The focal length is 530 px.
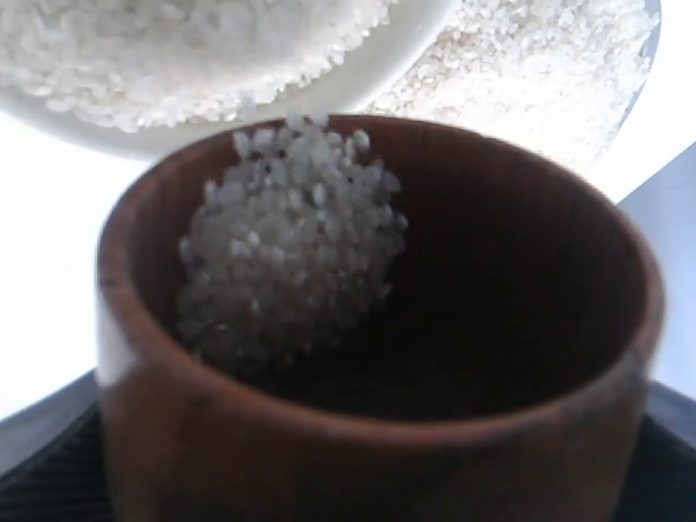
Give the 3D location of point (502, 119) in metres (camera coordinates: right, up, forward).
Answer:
(0.064, 0.049, 0.222)

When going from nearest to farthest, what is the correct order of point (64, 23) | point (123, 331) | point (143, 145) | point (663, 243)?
1. point (123, 331)
2. point (64, 23)
3. point (143, 145)
4. point (663, 243)

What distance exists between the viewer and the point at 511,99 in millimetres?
210

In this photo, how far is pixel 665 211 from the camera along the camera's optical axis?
26.67 inches

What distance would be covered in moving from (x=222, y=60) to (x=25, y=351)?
8.09 inches

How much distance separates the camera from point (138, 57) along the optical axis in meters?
0.117

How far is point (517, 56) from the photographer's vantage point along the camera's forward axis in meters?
0.190

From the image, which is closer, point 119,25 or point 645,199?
point 119,25

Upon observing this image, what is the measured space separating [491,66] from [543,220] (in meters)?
0.107

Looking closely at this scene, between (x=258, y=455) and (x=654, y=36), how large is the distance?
0.839 feet

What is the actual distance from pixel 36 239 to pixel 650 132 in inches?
16.83

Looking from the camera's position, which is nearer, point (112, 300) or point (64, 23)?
point (112, 300)

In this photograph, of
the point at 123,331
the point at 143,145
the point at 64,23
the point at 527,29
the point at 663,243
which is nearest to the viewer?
the point at 123,331

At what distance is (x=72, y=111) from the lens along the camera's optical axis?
0.117 metres

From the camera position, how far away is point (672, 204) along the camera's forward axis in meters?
0.673

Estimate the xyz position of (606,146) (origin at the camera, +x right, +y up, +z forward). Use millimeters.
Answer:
(140, 50, 293)

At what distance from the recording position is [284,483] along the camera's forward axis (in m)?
0.055

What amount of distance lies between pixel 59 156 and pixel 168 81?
0.275 ft

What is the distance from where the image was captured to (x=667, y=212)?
0.676 metres

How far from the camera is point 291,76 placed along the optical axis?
14.8 centimetres

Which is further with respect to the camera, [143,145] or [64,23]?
[143,145]

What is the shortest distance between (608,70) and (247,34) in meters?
0.169

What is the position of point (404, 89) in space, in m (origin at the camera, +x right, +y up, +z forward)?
(0.019, 0.052, 0.186)
